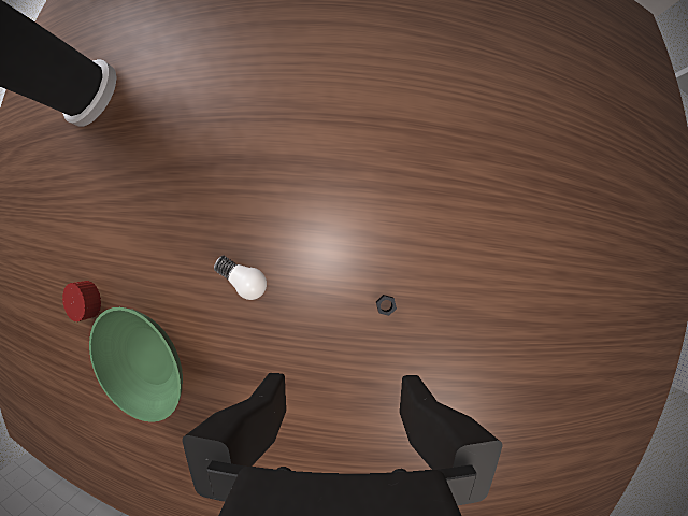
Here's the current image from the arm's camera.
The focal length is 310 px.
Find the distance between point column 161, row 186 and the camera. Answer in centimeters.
The z-distance from the camera to point column 161, row 186 is 27.4 cm.
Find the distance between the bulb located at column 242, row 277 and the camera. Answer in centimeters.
The z-distance from the camera to the bulb located at column 242, row 277 is 24.9 cm.
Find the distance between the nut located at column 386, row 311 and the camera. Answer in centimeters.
The z-distance from the camera to the nut located at column 386, row 311 is 27.0 cm.
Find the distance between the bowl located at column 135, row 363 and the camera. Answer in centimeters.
The z-distance from the camera to the bowl located at column 135, row 363 is 27.8 cm.
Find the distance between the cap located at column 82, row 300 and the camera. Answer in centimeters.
The z-distance from the camera to the cap located at column 82, row 300 is 25.2 cm.
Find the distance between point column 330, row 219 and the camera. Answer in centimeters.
The z-distance from the camera to point column 330, row 219 is 27.2 cm.
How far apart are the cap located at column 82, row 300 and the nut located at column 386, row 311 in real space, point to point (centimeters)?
The nut located at column 386, row 311 lies at a distance from the cap located at column 82, row 300 of about 32.3 cm.
